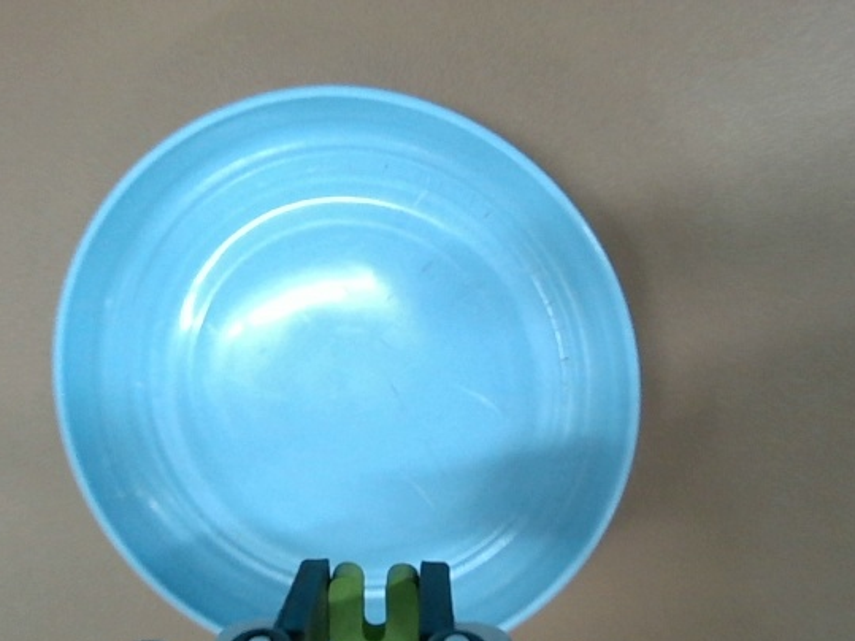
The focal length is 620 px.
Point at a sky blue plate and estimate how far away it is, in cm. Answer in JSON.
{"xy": [345, 341], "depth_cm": 22.2}
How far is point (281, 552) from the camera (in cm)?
24.0
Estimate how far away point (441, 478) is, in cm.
22.7
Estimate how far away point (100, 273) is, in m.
0.214
